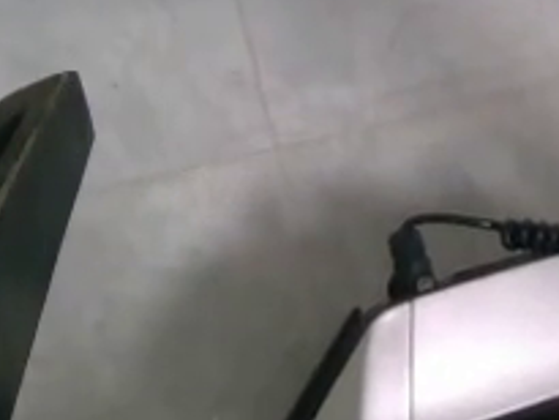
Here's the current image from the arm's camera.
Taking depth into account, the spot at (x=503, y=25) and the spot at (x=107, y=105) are 16 in apart.
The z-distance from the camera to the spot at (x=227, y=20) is 35 in.
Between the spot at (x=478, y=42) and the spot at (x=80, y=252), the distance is 18 in.
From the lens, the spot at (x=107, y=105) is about 34 in away.
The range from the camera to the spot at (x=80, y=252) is 33 in.
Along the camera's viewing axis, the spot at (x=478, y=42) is 36 in out.
